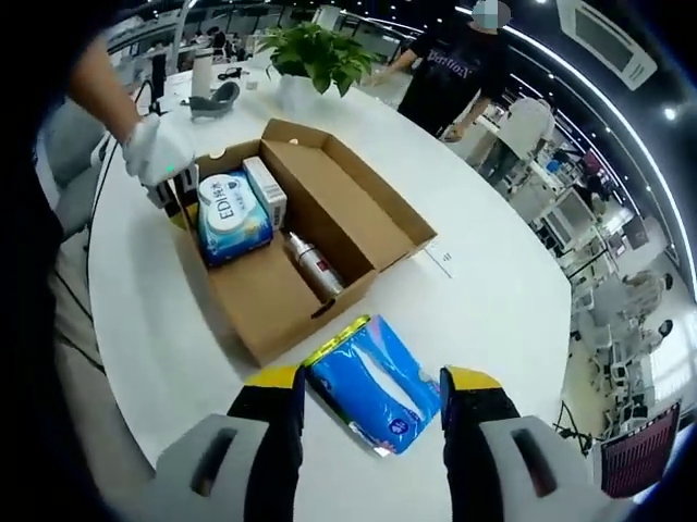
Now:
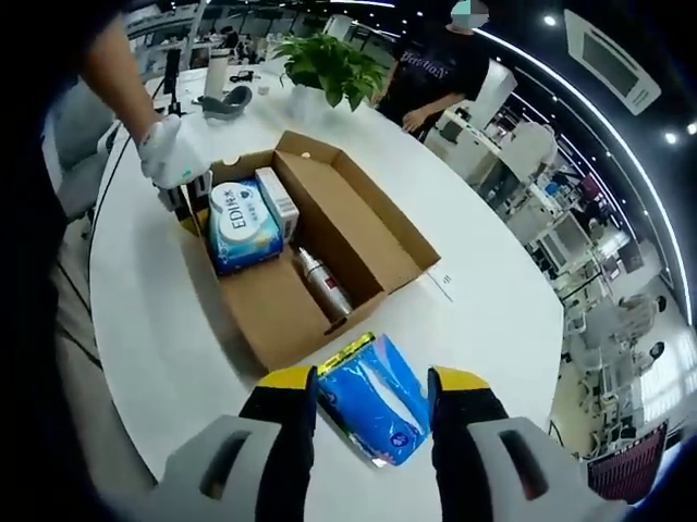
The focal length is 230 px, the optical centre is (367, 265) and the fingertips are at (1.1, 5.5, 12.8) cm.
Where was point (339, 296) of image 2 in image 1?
[331, 278]
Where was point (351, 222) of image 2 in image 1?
[341, 203]
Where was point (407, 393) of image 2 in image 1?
[405, 376]
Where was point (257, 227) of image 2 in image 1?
[245, 216]
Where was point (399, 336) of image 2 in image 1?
[393, 315]
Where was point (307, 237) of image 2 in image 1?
[297, 222]
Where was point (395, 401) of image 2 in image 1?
[392, 385]
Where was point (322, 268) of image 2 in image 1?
[313, 251]
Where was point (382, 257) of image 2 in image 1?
[374, 236]
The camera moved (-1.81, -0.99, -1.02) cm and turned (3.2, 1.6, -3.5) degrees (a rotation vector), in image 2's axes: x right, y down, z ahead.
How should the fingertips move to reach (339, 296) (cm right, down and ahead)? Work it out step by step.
In image 1: (331, 278)
Lens distortion: small
With the camera's turn undone = (331, 278) rotated by (-3.2, -1.6, 3.5) degrees = (323, 289)
Shift in x = 323 - 339 = -16 px
Pixels from centre = 323 - 367 = -44 px
Depth = (focal length * move right - pixels from centre * move ahead) / shift = (230 * (-1.81) - (-44) * (-1.02)) / (-16) = (-416.3 - 44.88) / (-16) = -461.18 / (-16) = 28.8 cm
Right of the camera = (x - centre x) * depth / focal length = (339 - 367) * 28.8 / 230 = -3.5 cm
Down from the camera = (y - centre y) * depth / focal length = (296 - 265) * 28.8 / 230 = 3.9 cm
Offset = (right, down, depth) - fingertips = (-3.5, 3.9, 28.8) - (1.1, 5.5, 12.8) = (-4.6, -1.6, 16.0) cm
If I closed now, would that point be between the fingertips? no
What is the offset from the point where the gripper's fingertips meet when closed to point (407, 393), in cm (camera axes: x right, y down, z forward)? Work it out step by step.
In image 1: (405, 376)
Lens distortion: too large to triangulate
Estimated depth: about 22.2 cm
Right of the camera: about 4.5 cm
Down from the camera: about 14.0 cm
Offset = (right, down, depth) - fingertips = (4.5, 14.0, 22.2) - (1.1, 5.5, 12.8) = (3.4, 8.5, 9.4) cm
If I closed now, would that point be between the fingertips? no
